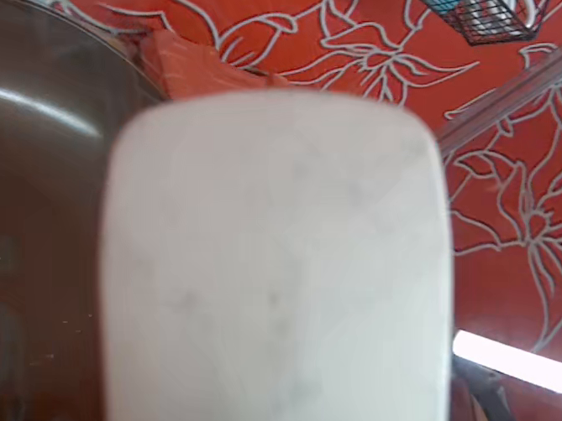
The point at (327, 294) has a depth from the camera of 72 mm.
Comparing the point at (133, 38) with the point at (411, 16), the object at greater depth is the point at (411, 16).
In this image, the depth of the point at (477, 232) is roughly 970 mm.
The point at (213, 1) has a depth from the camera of 631 mm.
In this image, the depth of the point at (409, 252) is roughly 68 mm.
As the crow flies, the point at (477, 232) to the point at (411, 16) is 391 mm.
